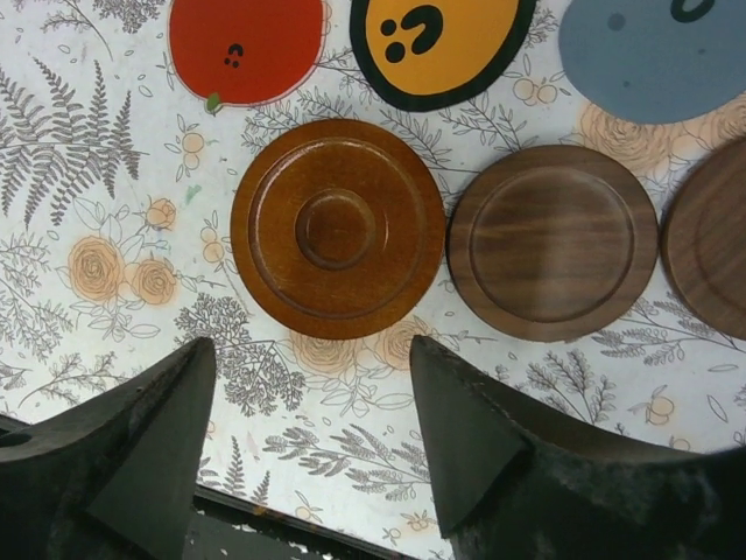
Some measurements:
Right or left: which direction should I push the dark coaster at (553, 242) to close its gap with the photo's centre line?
left
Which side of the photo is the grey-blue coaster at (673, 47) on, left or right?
right
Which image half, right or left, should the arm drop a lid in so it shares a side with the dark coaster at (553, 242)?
right
